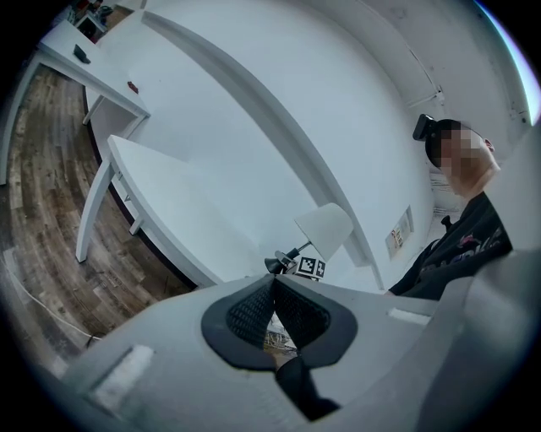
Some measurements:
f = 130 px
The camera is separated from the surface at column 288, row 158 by 34.4in.
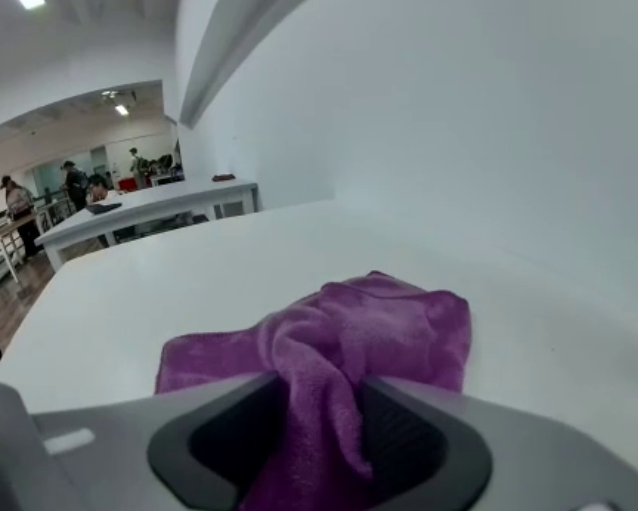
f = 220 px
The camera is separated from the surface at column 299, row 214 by 17.1in.
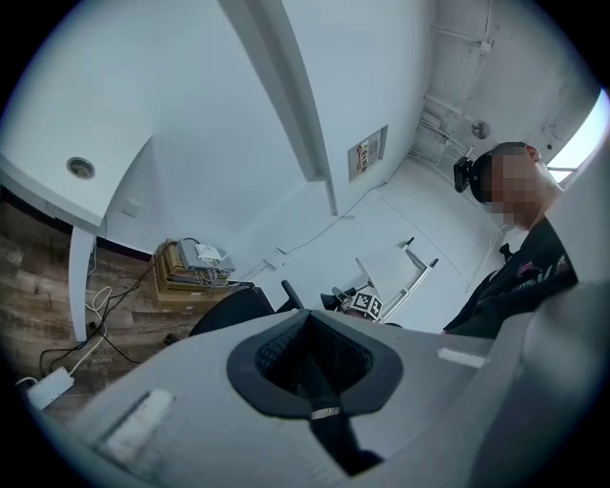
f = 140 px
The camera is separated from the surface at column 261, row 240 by 52.4in.
